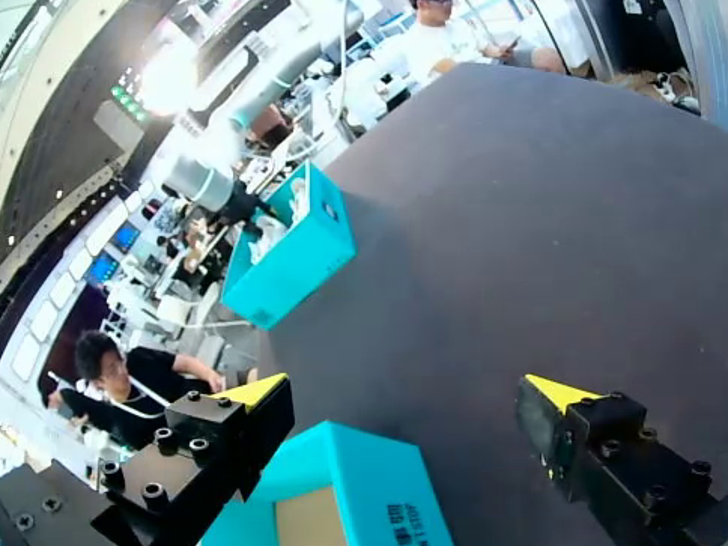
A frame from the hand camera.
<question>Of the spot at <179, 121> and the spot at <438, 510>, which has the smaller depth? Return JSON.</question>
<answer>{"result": "spot at <438, 510>"}</answer>
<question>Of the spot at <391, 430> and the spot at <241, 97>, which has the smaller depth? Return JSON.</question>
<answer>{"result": "spot at <391, 430>"}</answer>
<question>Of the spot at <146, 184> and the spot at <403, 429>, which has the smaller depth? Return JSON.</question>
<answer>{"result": "spot at <403, 429>"}</answer>
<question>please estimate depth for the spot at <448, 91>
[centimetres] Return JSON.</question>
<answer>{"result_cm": 87.8}</answer>
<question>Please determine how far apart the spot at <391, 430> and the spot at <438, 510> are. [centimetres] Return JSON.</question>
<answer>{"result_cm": 12.6}</answer>
